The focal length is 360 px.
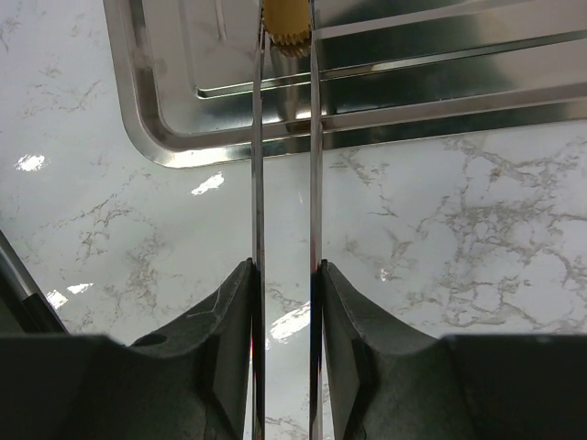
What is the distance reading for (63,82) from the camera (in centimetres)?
23.0

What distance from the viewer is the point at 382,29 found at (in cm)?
19.5

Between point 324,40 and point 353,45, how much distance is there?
1.7 centimetres

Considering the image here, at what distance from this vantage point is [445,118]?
0.189 meters

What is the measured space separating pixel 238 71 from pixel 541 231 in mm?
195

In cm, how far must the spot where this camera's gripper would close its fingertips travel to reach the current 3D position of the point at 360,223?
7.9

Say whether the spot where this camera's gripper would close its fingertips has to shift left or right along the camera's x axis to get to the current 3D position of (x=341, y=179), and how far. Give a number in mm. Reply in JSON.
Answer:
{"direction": "right", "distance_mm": 31}

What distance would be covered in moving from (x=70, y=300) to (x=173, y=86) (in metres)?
0.167

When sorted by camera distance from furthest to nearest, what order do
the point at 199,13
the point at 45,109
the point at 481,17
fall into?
the point at 45,109
the point at 199,13
the point at 481,17

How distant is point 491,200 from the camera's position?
19.9 centimetres

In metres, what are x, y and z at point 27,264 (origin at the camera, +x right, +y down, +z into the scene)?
(-0.190, 0.031, 0.255)

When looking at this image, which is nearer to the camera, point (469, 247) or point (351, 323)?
point (351, 323)

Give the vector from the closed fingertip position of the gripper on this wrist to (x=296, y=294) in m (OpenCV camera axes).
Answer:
(0.005, 0.026, 0.077)

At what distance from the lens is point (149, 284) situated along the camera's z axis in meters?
0.241

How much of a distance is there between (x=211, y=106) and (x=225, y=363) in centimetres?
17.5

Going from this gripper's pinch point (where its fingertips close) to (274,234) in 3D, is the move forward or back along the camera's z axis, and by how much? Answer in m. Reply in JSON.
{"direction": "forward", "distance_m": 0.073}

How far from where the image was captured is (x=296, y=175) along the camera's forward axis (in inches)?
8.46

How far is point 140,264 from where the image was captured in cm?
24.0

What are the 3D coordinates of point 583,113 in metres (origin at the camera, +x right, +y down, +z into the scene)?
(0.147, -0.054, 0.178)

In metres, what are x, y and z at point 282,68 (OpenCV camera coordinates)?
(-0.006, -0.088, 0.207)

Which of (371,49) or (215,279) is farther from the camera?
(215,279)

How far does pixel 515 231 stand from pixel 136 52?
0.244m

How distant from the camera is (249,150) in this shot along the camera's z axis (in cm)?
21.2

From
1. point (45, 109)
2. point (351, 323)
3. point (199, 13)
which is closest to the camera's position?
point (351, 323)

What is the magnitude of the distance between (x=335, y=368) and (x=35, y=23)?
0.276 m

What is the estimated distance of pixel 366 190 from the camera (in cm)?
20.9
